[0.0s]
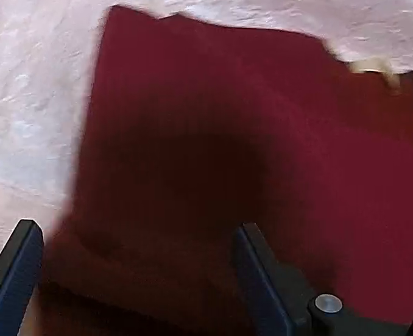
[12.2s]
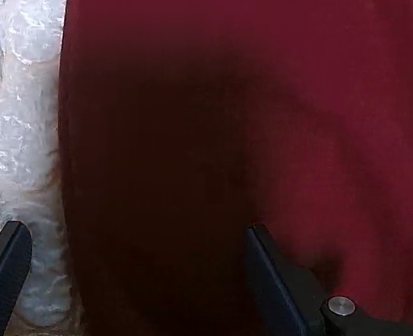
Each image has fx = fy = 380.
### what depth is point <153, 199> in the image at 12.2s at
0.115 m.

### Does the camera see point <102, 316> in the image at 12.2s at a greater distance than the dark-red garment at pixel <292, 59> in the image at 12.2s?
No.

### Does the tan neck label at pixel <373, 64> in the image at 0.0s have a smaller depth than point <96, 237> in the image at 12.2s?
No.

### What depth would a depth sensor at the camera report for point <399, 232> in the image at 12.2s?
0.130 m.

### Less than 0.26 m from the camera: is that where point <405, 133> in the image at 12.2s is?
Yes.

